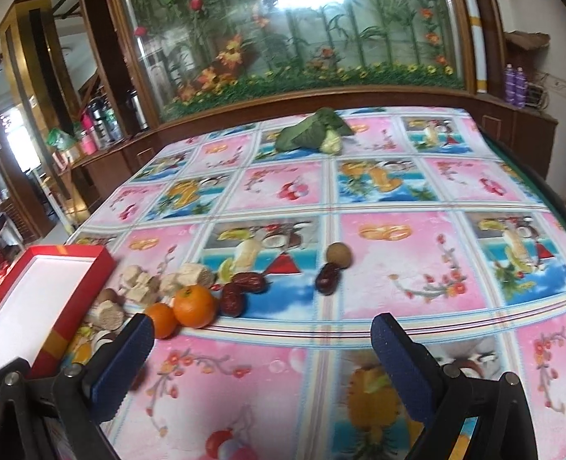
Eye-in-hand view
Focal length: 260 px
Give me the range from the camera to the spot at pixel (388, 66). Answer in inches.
The camera depth at the spot at pixel (388, 66) is 40.6 inches.

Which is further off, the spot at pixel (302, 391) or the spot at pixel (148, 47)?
Of the spot at pixel (302, 391) and the spot at pixel (148, 47), the more remote from the camera is the spot at pixel (148, 47).

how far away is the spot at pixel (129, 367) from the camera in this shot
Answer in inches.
From the look of it, the spot at pixel (129, 367) is 2.8 inches from the camera.

